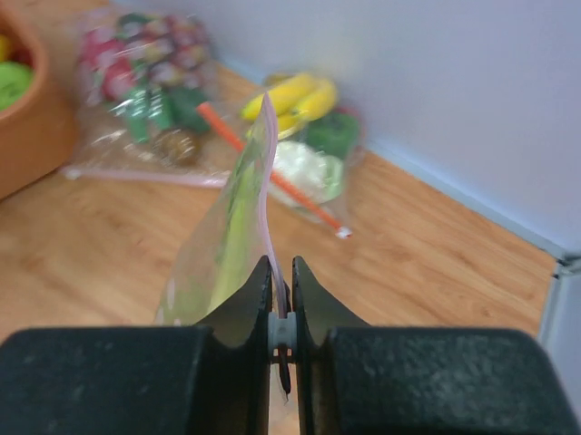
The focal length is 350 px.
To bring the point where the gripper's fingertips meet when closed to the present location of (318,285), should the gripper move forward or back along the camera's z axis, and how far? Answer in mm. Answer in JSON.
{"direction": "back", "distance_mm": 43}

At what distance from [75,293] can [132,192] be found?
15.9 centimetres

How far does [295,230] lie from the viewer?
0.543 metres

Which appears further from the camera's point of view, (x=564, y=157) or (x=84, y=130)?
(x=84, y=130)

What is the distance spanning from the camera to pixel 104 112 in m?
0.507

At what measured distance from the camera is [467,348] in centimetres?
3.2

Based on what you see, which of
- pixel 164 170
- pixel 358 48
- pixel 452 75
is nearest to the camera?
pixel 452 75

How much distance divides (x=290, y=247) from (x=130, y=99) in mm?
321

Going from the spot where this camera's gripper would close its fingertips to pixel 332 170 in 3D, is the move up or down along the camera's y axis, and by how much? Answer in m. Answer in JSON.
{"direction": "up", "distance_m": 0.080}

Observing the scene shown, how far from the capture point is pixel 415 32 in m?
0.417

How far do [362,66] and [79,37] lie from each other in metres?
0.409

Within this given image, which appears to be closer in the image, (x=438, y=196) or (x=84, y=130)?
(x=84, y=130)

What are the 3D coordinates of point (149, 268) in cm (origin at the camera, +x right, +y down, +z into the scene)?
(-19.3, 7.4, 49.4)

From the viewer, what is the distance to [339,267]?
1.754 feet

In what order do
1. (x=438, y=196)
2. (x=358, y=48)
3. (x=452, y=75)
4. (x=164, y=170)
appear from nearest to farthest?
1. (x=452, y=75)
2. (x=358, y=48)
3. (x=164, y=170)
4. (x=438, y=196)

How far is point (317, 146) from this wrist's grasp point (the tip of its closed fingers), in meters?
0.342

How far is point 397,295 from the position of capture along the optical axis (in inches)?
21.00

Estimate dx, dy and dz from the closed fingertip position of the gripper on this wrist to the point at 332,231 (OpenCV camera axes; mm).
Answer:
(73, 4, 403)

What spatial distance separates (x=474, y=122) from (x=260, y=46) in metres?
0.345

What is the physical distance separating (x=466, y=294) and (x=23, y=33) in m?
0.688

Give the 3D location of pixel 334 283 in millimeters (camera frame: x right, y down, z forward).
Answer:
(72, 100, 526)

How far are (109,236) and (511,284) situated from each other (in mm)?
630

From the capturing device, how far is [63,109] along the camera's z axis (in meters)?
0.451

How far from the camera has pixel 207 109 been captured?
1.515ft

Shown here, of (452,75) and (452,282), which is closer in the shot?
(452,75)

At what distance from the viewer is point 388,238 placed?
56.2 centimetres

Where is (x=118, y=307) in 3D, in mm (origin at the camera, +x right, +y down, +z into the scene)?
(-227, 124, 472)
